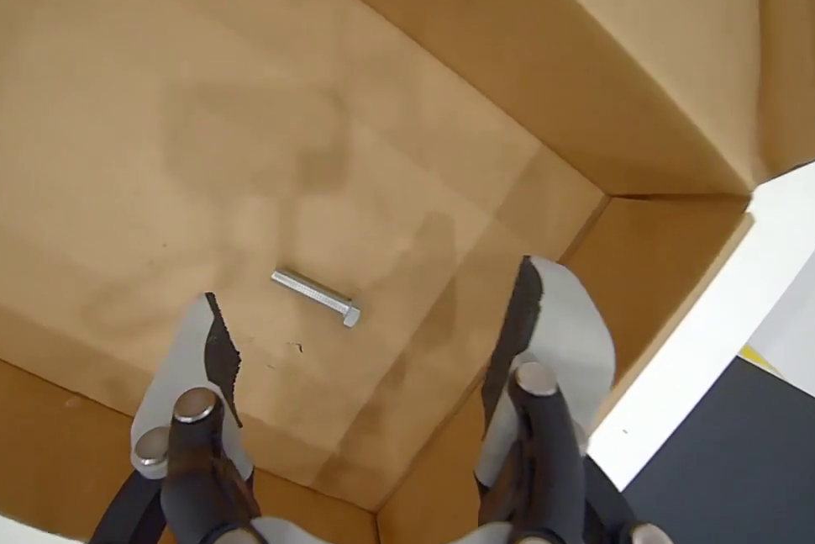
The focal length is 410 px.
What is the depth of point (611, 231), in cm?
17.0
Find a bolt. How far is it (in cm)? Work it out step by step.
Pixel: (316, 298)
Edge pixels: (277, 269), (359, 320)
Apparent size = √((359 - 277)² + (320 - 269)²) = 97 px
Physical size ≈ 4.0 cm
Depth = focal length × physical size / apparent size = 410 × 4.0 / 97 = 16.9 cm
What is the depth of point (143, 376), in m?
0.179
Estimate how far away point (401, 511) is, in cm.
20.2
